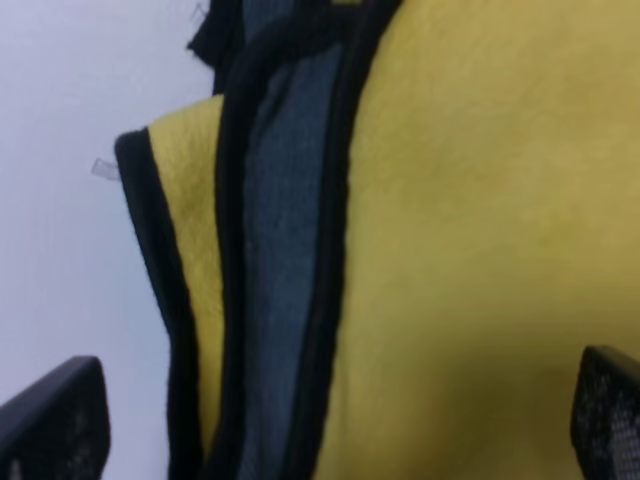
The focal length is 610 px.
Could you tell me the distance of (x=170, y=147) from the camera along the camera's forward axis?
0.173 m

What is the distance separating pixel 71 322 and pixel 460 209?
0.398 feet

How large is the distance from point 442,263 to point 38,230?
0.118 meters

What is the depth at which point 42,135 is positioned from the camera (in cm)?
17.5

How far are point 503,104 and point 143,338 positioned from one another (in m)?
0.128

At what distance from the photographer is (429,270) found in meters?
0.173

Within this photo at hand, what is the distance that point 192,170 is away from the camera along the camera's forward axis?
0.569ft

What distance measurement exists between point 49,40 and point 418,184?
110 millimetres

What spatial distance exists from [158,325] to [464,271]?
0.312 ft

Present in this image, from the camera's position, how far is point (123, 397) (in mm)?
195

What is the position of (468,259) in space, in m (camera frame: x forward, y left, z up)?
(0.172, -0.041, -0.005)

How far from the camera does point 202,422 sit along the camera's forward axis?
7.20 inches

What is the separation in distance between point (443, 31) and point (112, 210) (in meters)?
0.108

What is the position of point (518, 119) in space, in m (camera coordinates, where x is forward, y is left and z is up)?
(0.171, -0.055, 0.034)

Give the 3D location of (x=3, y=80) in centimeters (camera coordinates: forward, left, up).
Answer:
(17.1, 8.9, 4.5)

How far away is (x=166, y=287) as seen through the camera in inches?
7.06

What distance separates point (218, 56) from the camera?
178 millimetres

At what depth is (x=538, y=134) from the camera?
0.172 meters
